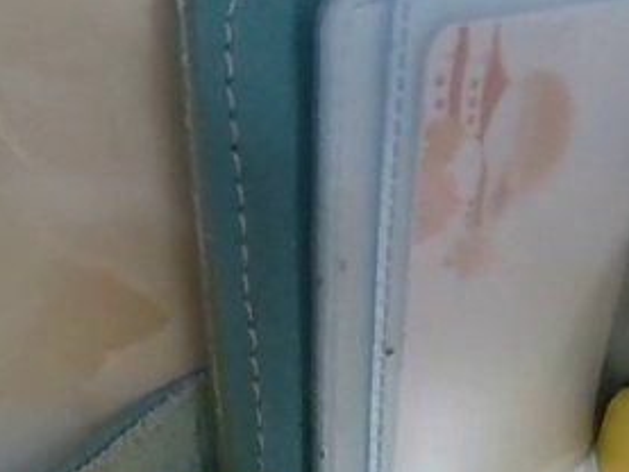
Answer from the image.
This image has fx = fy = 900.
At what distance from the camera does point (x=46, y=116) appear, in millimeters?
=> 71 mm
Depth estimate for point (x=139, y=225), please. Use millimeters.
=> 80 mm
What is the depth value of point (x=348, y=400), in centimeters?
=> 9.4 cm
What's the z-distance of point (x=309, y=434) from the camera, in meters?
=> 0.094 m
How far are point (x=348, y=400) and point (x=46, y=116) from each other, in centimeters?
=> 4.3 cm
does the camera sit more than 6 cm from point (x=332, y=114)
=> yes
